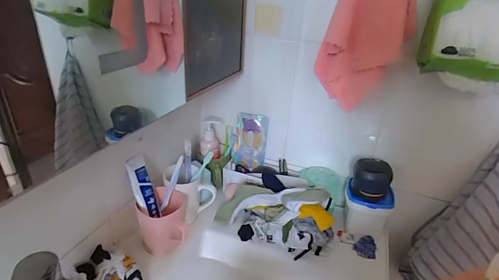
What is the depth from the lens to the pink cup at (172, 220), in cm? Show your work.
Opposite edges: (161, 186), (161, 255)
Physical span across the line of sight ≈ 13.7 cm
Span in pixels = 255 − 186 = 69 px
Focal length ≈ 310 px
Depth = focal length × physical span ÷ span in pixels = 310 × 13.7 ÷ 69 = 61.6 cm
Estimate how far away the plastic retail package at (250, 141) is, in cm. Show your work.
Opposite edges: (254, 113), (248, 168)
Physical span across the line of sight ≈ 13.9 cm
Span in pixels = √((254 − 248)² + (168 − 113)²) = 55 px
Depth = focal length × physical span ÷ span in pixels = 310 × 13.9 ÷ 55 = 78.3 cm
